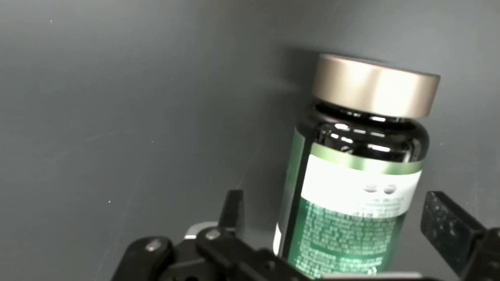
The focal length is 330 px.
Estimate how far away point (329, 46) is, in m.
0.18
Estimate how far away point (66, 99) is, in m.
0.19
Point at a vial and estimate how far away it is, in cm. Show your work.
Position in the image: (360, 141)
Edges: (289, 158), (416, 185)
Apparent size = √((416 - 289)² + (185 - 158)²) = 130 px
True size ≈ 6.1 cm
Distance = focal length · true size / apparent size = 330 · 6.1 / 130 = 15.5 cm
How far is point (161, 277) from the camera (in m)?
0.10
